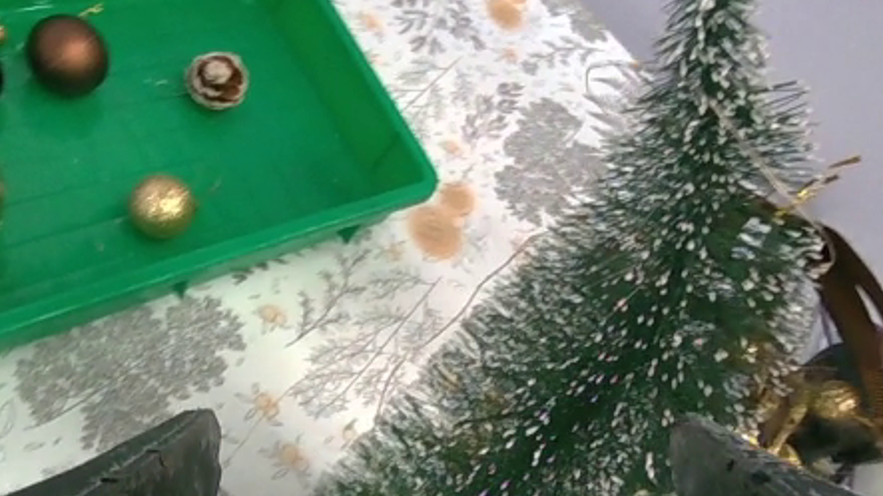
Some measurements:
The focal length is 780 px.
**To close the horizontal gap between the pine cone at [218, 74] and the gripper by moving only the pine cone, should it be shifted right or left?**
right

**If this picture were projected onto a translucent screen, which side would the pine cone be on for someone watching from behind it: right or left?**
right

